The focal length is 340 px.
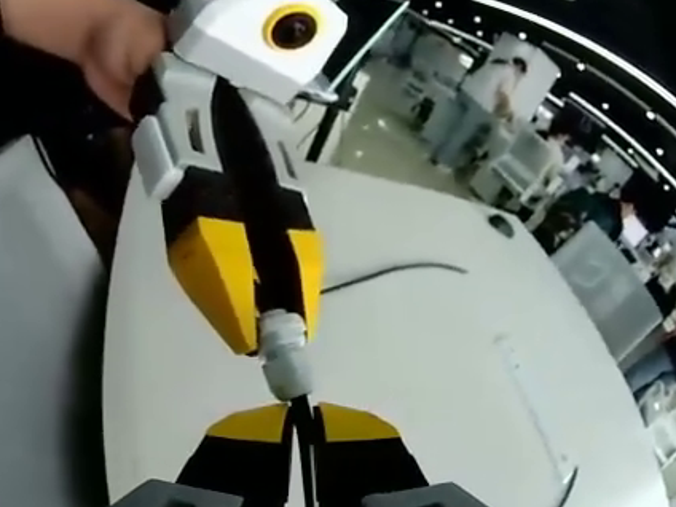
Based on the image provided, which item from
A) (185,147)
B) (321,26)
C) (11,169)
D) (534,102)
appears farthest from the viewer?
(534,102)

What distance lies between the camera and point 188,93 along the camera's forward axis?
126 millimetres

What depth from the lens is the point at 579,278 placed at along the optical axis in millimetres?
937

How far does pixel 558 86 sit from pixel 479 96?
2529 mm

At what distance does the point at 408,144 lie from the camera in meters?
3.718

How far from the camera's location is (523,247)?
0.942 m

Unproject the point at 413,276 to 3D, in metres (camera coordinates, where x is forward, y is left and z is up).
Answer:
(0.557, -0.128, -0.039)

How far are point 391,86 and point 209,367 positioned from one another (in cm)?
516.2

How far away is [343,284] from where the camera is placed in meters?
0.466

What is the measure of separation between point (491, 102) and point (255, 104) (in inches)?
140.72

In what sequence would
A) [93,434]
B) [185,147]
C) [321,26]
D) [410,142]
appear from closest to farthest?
[185,147], [321,26], [93,434], [410,142]

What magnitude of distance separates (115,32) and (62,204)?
21.0cm

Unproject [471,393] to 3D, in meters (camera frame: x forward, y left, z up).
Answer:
(0.425, -0.194, -0.196)

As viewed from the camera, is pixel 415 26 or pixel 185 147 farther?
pixel 415 26

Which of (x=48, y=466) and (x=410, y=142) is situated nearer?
(x=48, y=466)

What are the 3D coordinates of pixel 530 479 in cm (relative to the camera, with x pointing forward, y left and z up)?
(34.9, -29.2, -32.3)

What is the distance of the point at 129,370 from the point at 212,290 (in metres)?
0.226

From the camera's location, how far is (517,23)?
383.7cm

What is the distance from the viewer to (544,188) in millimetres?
2738

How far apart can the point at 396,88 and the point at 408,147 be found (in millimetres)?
1620

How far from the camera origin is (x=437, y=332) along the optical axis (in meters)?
0.484

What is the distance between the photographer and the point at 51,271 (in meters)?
0.243

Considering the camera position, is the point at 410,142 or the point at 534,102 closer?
the point at 410,142
